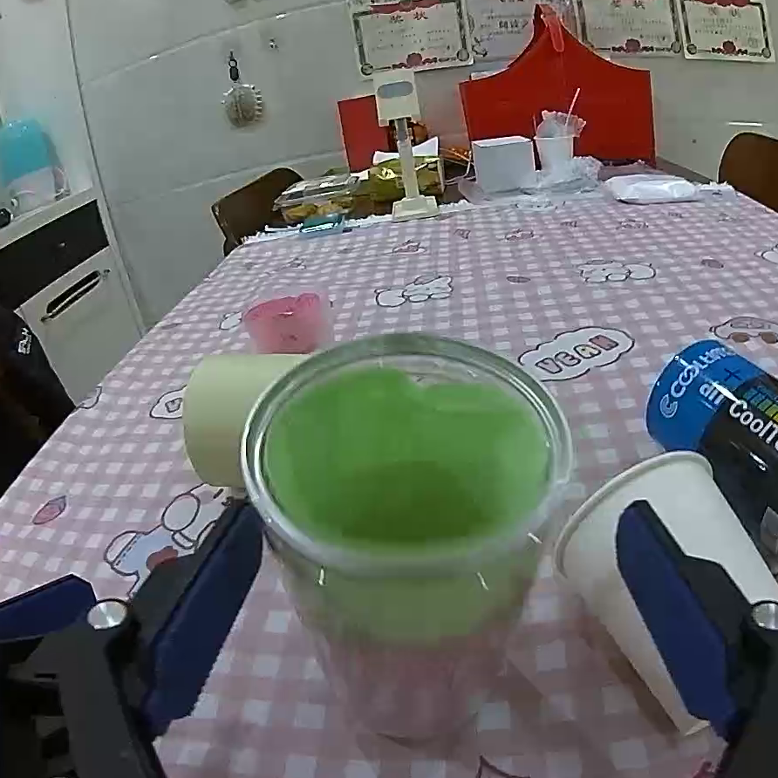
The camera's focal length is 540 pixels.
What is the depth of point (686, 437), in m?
0.238
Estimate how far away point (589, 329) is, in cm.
42.6
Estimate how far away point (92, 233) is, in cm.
129.8
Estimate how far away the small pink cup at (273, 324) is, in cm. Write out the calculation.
Real span ≈ 6.2 cm
Opposite edges: (244, 326), (329, 321)
Apparent span = sqrt((329 - 244)^2 + (326 - 321)^2) = 85 px
Depth = focal length * real span / apparent span = 540 * 6.2 / 85 = 39.4 cm
